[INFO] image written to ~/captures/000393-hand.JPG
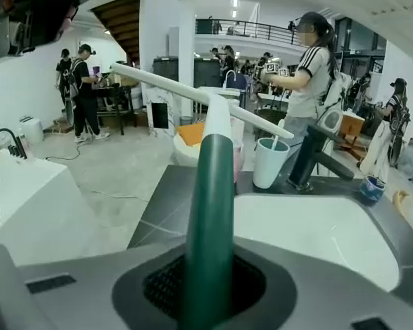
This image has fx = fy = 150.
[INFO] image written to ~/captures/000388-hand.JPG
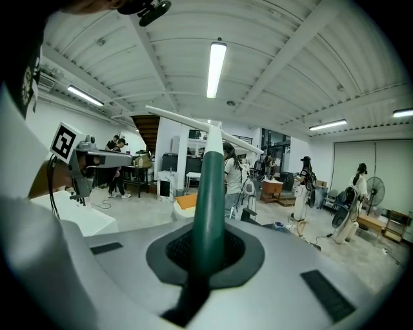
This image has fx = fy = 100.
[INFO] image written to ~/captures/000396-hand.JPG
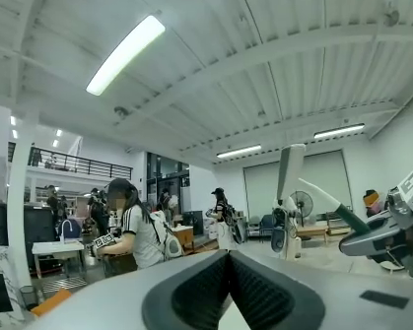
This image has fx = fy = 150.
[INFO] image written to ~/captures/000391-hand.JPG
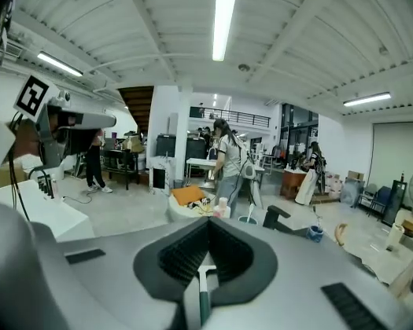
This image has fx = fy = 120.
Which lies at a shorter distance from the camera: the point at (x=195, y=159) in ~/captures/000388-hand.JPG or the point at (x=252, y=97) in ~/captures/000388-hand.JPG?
point at (x=252, y=97) in ~/captures/000388-hand.JPG
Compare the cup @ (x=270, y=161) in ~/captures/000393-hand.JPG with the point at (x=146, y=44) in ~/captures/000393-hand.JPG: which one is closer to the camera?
cup @ (x=270, y=161) in ~/captures/000393-hand.JPG
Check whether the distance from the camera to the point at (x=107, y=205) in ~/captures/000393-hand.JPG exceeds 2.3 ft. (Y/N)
Y.
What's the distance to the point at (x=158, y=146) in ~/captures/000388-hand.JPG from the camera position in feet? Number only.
10.0
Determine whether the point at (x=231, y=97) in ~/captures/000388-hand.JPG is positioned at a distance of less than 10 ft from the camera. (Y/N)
Y.
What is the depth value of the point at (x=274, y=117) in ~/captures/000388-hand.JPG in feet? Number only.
8.8
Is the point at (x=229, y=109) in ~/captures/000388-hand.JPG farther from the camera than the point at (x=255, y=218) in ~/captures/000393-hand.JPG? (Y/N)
Y.
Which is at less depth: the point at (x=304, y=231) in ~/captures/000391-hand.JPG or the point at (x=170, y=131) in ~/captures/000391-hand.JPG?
point at (x=304, y=231) in ~/captures/000391-hand.JPG
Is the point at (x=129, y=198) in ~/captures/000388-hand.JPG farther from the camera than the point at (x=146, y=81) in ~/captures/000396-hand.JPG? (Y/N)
Y.
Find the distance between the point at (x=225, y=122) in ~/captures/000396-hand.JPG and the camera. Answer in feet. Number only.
10.1
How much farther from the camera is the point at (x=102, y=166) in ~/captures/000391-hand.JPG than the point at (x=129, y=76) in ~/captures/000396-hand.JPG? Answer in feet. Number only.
3.3
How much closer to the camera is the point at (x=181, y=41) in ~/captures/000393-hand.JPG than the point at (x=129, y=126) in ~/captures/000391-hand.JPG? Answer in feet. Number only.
9.1
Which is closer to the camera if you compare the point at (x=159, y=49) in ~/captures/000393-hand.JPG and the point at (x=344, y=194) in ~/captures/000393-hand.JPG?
point at (x=344, y=194) in ~/captures/000393-hand.JPG
